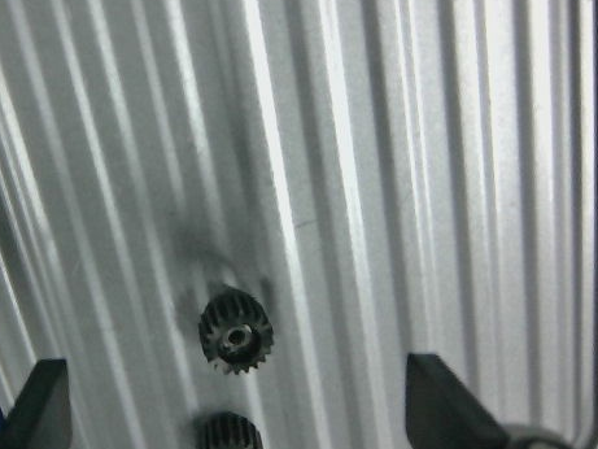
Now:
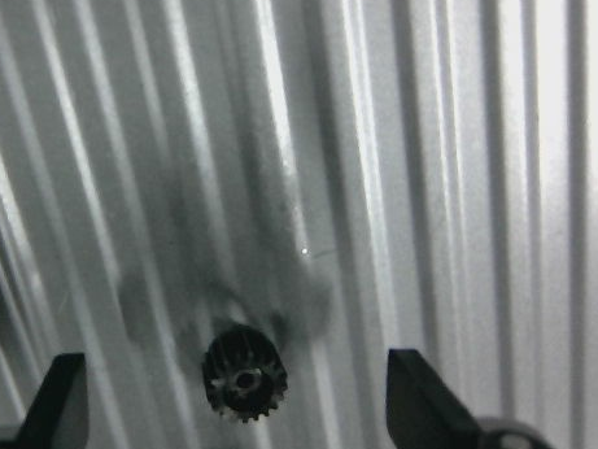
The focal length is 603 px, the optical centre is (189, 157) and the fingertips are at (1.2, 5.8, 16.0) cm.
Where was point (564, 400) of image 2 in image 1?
[522, 356]
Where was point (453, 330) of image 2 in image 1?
[421, 292]
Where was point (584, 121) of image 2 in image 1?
[531, 105]
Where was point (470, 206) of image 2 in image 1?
[433, 181]
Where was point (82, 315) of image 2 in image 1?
[92, 280]
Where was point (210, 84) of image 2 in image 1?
[205, 74]
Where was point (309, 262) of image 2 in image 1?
[293, 231]
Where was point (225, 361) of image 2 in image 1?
[219, 318]
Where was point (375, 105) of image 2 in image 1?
[348, 91]
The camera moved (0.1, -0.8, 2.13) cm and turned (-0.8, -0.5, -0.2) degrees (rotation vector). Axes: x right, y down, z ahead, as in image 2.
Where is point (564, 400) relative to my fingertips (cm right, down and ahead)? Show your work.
In image 1: (522, 356)
Lens distortion: small
With the camera's turn undone = (522, 356) rotated by (0.8, 0.5, 0.2) degrees = (527, 349)
Disparity in y = 349 - 400 = -51 px
Pixels from centre = 349 - 157 = 192 px
Depth = (focal length * move down - pixels from centre * move ahead) / disparity = (603 * (-0.8) - 192 * 2.13) / (-51) = (-482.4 - 408.96) / (-51) = -891.36 / (-51) = 17.5 cm
Right of the camera = (x - centre x) * depth / focal length = (564 - 189) * 17.5 / 603 = 10.9 cm
Down from the camera = (y - centre y) * depth / focal length = (400 - 157) * 17.5 / 603 = 7.1 cm
Offset = (right, down, depth) - fingertips = (10.9, 7.1, 17.5) - (1.2, 5.8, 16.0) = (9.7, 1.3, 1.5) cm
Between the fingers? no
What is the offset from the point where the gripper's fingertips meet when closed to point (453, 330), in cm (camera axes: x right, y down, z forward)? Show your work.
In image 1: (421, 292)
Lens distortion: small
With the camera's turn undone = (421, 292) rotated by (0.8, 0.5, 0.2) degrees = (426, 284)
Disparity in y = 284 - 330 = -46 px
Pixels from centre = 284 - 157 = 127 px
Depth = (focal length * move down - pixels from centre * move ahead) / disparity = (603 * (-0.8) - 127 * 2.13) / (-46) = (-482.4 - 270.51) / (-46) = -752.91 / (-46) = 16.4 cm
Right of the camera = (x - centre x) * depth / focal length = (453 - 189) * 16.4 / 603 = 7.2 cm
Down from the camera = (y - centre y) * depth / focal length = (330 - 157) * 16.4 / 603 = 4.7 cm
Offset = (right, down, depth) - fingertips = (7.2, 4.7, 16.4) - (1.2, 5.8, 16.0) = (6.0, -1.1, 0.4) cm
Between the fingers? no
